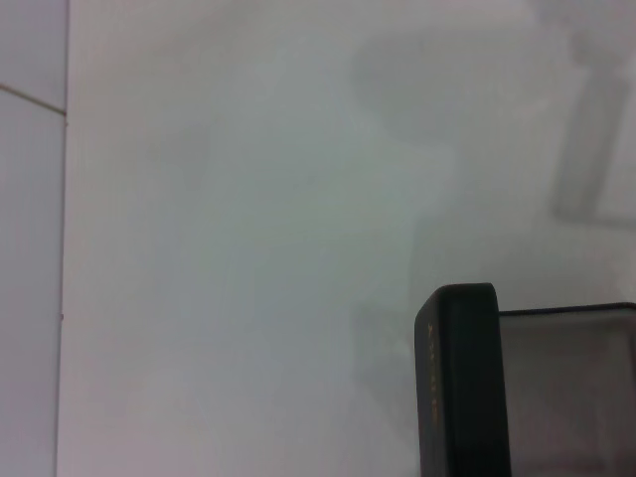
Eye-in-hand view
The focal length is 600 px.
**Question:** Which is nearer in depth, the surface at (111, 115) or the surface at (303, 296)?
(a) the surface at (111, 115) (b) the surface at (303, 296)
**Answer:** (b)

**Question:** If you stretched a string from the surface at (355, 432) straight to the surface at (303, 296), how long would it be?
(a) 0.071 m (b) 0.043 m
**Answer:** (a)

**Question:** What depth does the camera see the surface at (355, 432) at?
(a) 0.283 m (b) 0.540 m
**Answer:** (a)

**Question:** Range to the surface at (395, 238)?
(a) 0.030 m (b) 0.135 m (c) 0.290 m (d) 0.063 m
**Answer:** (c)

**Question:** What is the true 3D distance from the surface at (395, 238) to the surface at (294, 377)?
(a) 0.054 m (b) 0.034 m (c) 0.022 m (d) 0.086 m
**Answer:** (d)

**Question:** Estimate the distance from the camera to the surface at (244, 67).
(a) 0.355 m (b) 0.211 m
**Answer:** (a)

